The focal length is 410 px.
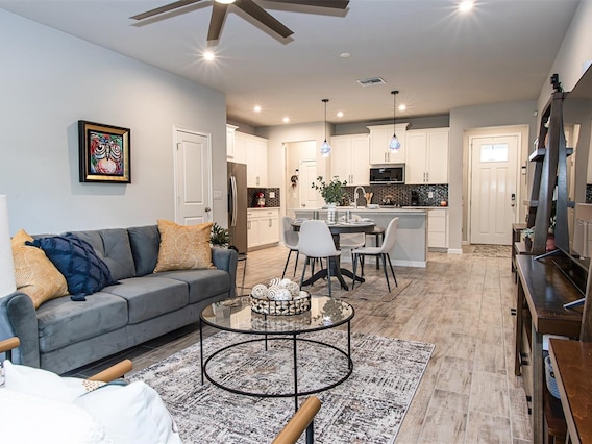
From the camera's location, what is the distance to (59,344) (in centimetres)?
241

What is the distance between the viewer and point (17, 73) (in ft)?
11.1

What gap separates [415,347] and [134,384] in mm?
2656

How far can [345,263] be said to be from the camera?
6817 millimetres

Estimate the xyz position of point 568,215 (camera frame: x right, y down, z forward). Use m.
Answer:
(1.46, -0.04, 2.23)

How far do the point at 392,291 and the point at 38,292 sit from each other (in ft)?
11.9

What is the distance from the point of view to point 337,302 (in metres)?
2.72

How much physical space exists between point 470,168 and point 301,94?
4.61 meters

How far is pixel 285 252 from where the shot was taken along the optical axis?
8255mm

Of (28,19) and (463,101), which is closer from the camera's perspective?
(28,19)

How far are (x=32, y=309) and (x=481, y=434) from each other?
2.45 metres

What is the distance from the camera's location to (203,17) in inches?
141

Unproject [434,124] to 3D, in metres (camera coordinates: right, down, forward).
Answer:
(2.80, -1.98, 8.40)

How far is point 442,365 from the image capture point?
2789mm

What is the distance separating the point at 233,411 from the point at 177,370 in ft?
2.19

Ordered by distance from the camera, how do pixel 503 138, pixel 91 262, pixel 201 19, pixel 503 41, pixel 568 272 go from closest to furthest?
pixel 568 272 < pixel 91 262 < pixel 201 19 < pixel 503 41 < pixel 503 138

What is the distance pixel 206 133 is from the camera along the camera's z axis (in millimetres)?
5718

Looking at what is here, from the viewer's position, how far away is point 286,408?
2206 mm

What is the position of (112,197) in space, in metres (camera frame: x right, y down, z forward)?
(-1.96, -0.26, 4.28)

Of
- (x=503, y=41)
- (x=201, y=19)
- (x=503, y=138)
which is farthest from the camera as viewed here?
(x=503, y=138)

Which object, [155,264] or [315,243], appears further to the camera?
[315,243]

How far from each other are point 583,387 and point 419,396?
1536 mm
